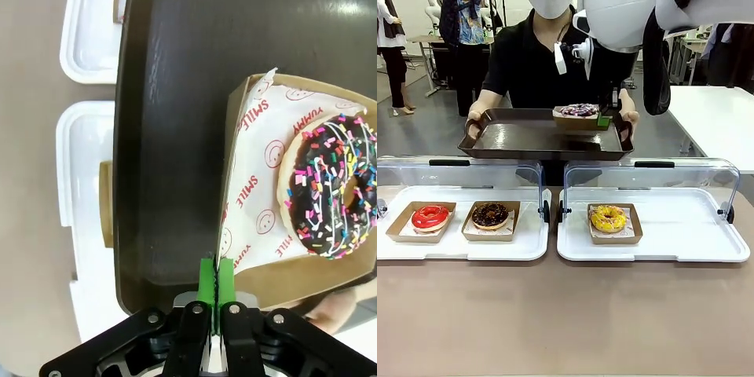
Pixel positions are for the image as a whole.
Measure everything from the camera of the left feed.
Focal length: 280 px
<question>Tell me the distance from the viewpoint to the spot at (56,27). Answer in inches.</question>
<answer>13.3 in.</answer>
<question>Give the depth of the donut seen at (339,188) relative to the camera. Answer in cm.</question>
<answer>14.4 cm.</answer>
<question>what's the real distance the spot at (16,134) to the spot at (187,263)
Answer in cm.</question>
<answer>32.7 cm.</answer>
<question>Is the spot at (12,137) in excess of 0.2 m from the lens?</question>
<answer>Yes.</answer>
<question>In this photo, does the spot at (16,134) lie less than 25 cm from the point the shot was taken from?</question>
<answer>No.</answer>
